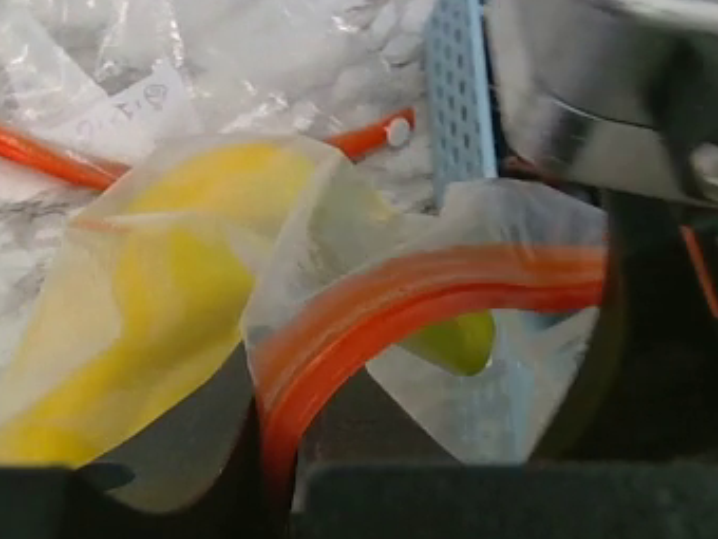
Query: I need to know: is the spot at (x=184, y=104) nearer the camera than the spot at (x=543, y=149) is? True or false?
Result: False
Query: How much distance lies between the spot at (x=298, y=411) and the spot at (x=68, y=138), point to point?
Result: About 0.301 m
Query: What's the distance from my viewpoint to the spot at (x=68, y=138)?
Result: About 0.360 m
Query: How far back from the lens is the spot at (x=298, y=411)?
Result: About 0.095 m
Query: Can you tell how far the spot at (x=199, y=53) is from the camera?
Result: About 0.430 m
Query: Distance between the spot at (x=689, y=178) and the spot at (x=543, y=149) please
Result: About 0.014 m
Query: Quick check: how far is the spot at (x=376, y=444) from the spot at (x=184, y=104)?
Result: About 0.306 m
